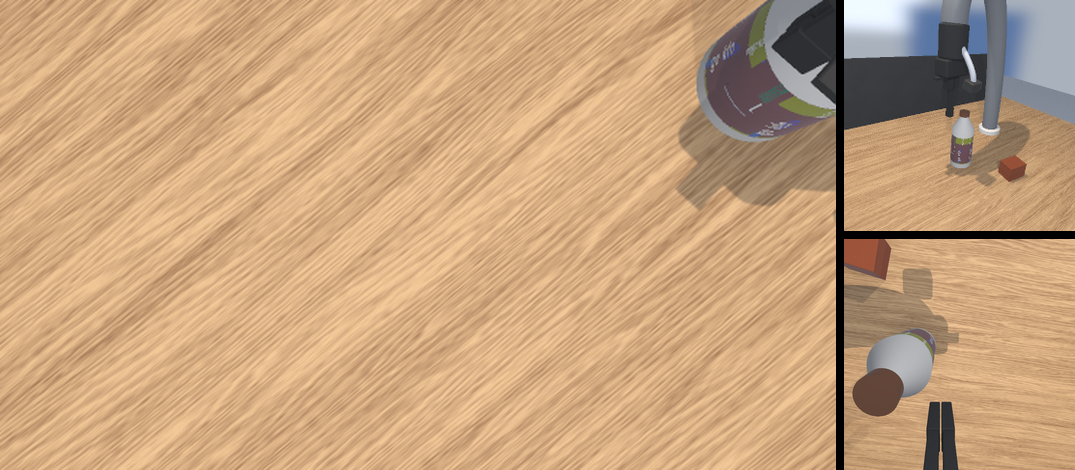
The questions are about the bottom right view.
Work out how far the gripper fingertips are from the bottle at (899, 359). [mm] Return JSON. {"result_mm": 52}
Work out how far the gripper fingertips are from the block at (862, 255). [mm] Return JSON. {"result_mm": 218}
